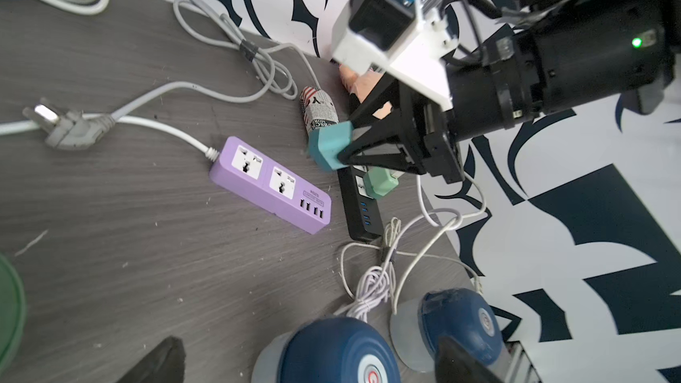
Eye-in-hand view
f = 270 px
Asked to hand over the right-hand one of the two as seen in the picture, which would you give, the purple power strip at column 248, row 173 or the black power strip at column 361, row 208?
the black power strip
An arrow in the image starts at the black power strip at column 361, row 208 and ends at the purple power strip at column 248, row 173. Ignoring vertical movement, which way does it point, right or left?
left
